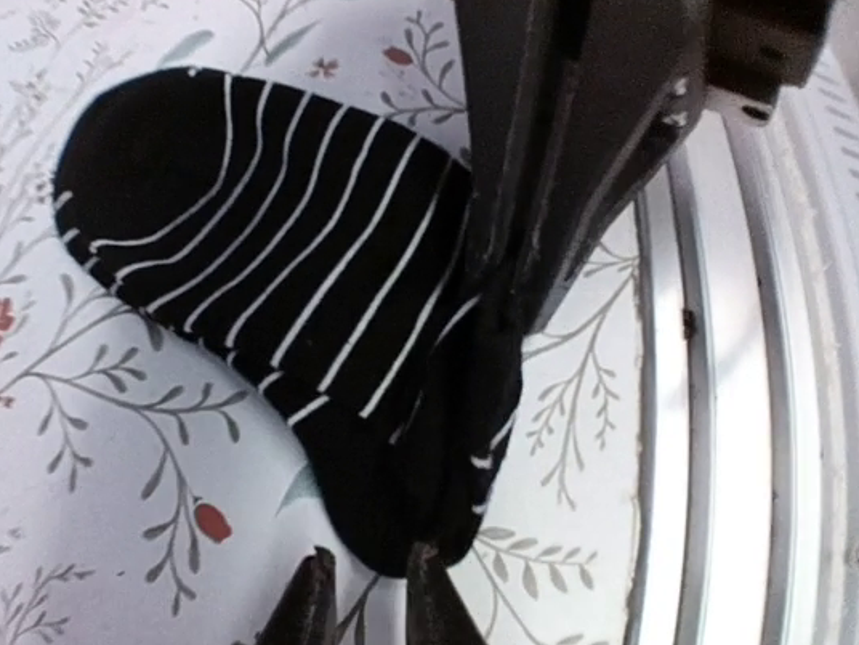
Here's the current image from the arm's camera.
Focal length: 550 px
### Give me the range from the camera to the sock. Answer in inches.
around 5.7 inches

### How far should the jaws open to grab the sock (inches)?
around 3.1 inches

